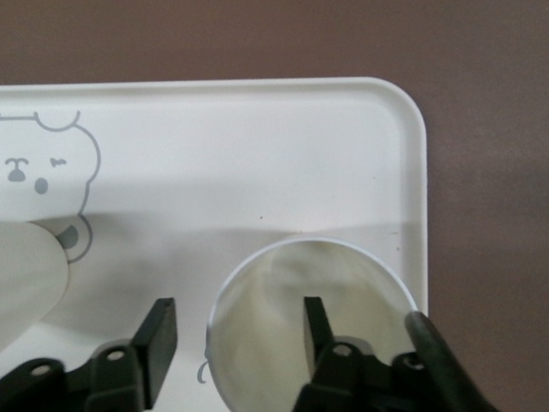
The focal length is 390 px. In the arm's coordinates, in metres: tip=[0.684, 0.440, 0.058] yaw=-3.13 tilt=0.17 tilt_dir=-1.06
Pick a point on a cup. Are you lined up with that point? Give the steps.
Cup: at (257, 361)
Spot straight below the gripper: (244, 298)
Gap right in the image ≈ 0.007 m
Gap up in the image ≈ -0.025 m
Image right, in the arm's axes = (cos(yaw), sin(yaw)) = (cos(-3.13), sin(-3.13)) = (-1.000, -0.012)
Image up, in the arm's axes = (-sin(yaw), cos(yaw)) = (0.012, -1.000)
Move = gap right × image right + gap up × image up = 0.007 × (-1.000, -0.012) + (-0.025) × (0.012, -1.000) = (-0.007, 0.025) m
Target = tip + move = (0.684, 0.440) + (-0.007, 0.025) = (0.677, 0.465) m
Length of the move = √((-0.007)² + 0.025²) = 0.026 m
Lined up (within 0.02 m)? 0.026 ≥ 0.02, so no
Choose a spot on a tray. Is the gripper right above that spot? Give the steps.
Tray: at (159, 182)
Spot straight below the gripper: (244, 298)
Gap right in the image ≈ -0.053 m
Gap up in the image ≈ 0.059 m
Image right, in the arm's axes = (cos(yaw), sin(yaw)) = (cos(-3.13), sin(-3.13)) = (-1.000, -0.012)
Image up, in the arm's axes = (-sin(yaw), cos(yaw)) = (0.012, -1.000)
Move = gap right × image right + gap up × image up = -0.053 × (-1.000, -0.012) + 0.059 × (0.012, -1.000) = (0.054, -0.058) m
Target = tip + move = (0.684, 0.440) + (0.054, -0.058) = (0.738, 0.382) m
Length of the move = √(0.054² + (-0.058)²) = 0.079 m
Lined up (within 0.02 m)? 0.079 ≥ 0.02, so no
